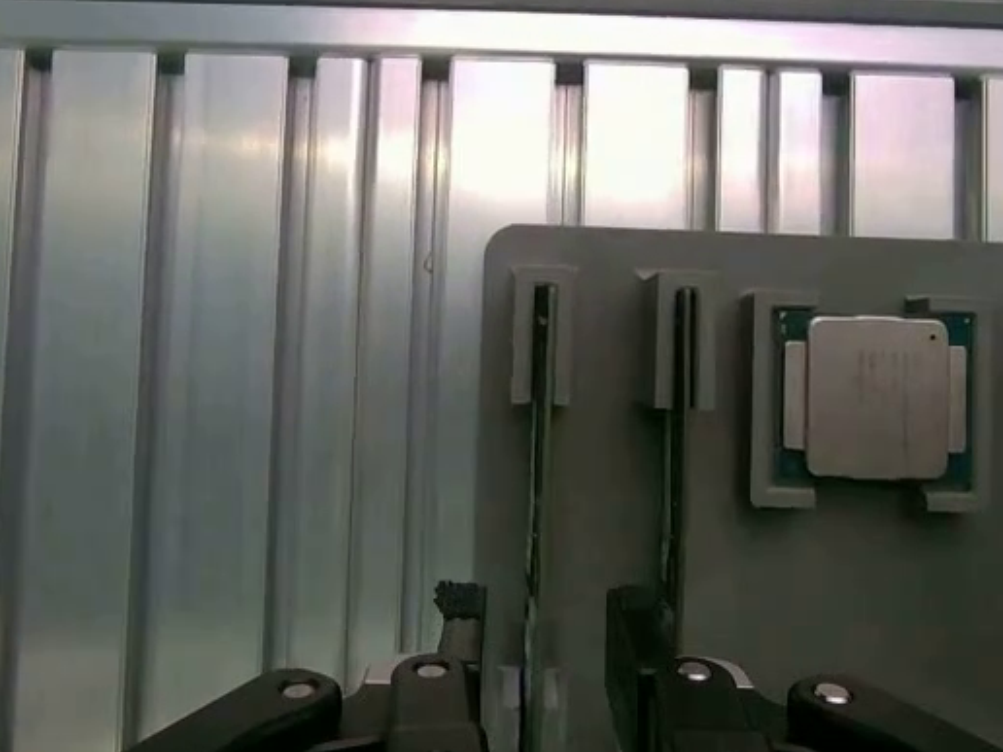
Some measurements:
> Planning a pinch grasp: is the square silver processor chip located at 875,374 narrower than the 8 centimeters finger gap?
yes
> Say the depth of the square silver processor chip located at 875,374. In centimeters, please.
20.0 centimeters
